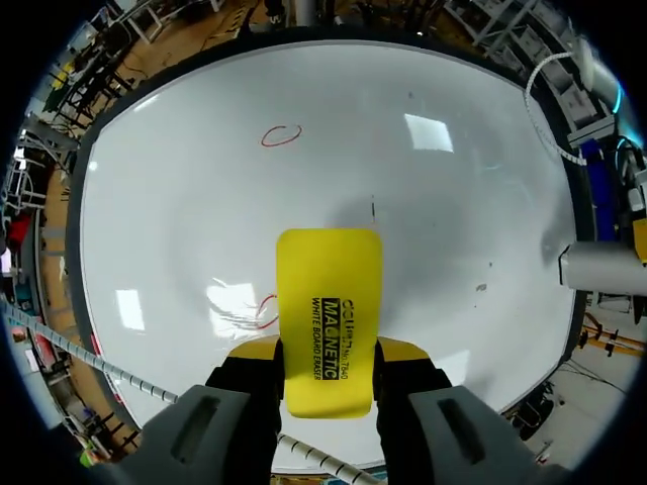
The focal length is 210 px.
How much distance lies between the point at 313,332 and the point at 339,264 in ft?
0.106

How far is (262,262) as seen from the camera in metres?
0.176

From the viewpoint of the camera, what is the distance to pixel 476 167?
0.182 m

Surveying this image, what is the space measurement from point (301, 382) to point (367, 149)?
0.187 meters

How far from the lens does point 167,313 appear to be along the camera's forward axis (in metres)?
0.171

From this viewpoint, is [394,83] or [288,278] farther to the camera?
[394,83]

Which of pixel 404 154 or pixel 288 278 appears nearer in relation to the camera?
pixel 288 278

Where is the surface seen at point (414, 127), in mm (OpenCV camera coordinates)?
(88, -122, 180)

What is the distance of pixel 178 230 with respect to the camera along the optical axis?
0.173 metres

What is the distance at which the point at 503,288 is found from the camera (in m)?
0.183

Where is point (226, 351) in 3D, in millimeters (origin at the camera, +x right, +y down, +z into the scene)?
(-99, 101, 173)

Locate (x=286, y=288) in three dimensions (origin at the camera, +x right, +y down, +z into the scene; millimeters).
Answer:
(-18, 18, 90)

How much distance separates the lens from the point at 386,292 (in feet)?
0.586

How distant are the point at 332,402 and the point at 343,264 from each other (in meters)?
0.072

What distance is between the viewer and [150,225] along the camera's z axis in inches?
6.76

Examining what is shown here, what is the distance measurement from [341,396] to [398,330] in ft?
0.355

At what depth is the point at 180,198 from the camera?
6.84 inches

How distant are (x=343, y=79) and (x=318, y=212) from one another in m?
0.156

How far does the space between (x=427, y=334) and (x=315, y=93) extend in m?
0.267

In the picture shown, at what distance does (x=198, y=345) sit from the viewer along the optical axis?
0.172 metres
